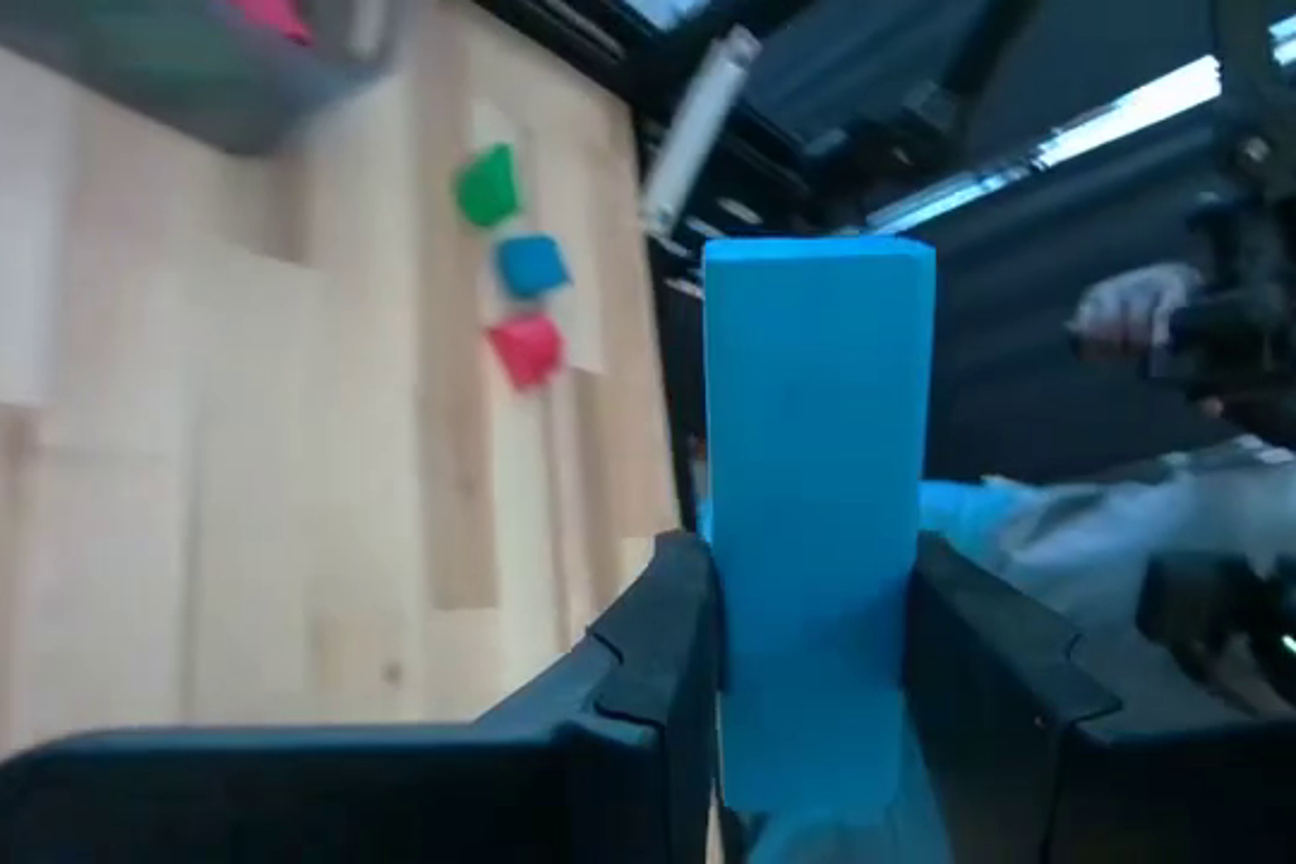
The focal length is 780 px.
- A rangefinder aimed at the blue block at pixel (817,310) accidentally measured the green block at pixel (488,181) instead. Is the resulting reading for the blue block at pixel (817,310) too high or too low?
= too high
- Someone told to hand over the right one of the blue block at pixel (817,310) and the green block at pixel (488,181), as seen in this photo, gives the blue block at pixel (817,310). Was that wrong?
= no
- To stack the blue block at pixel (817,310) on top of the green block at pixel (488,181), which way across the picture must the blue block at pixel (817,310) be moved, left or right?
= left
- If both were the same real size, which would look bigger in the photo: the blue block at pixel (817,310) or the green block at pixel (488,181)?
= the blue block
